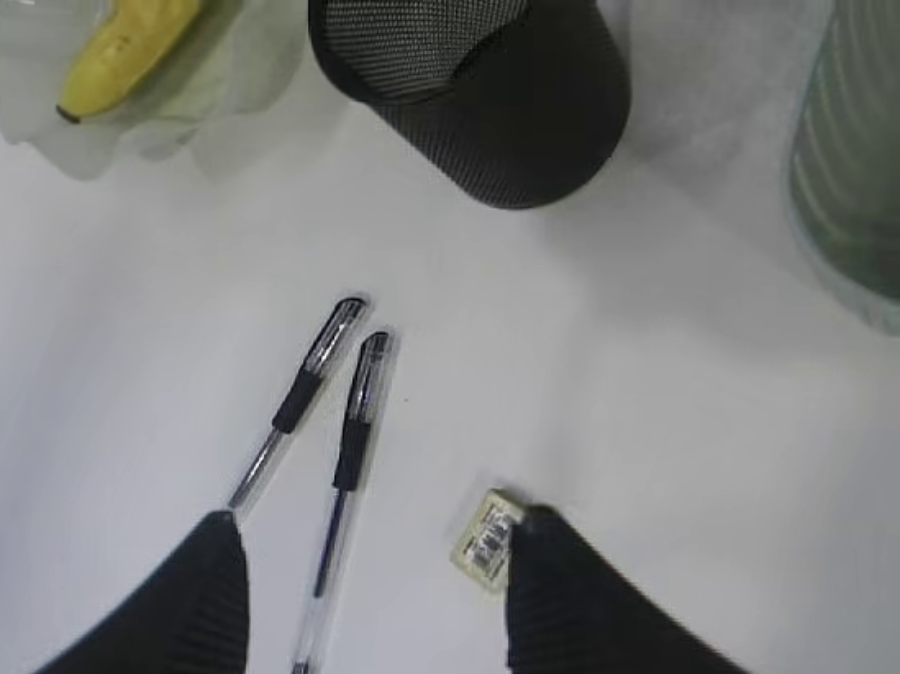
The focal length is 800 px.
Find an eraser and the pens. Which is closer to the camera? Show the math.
Eraser: pixel (487, 535), depth ≈ 30.4 cm
Pens: pixel (345, 478), depth ≈ 33.9 cm
Depths: 30.4 < 33.9
Closer: eraser
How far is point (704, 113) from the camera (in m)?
0.30
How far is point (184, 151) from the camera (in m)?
0.44
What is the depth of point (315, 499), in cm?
35.6
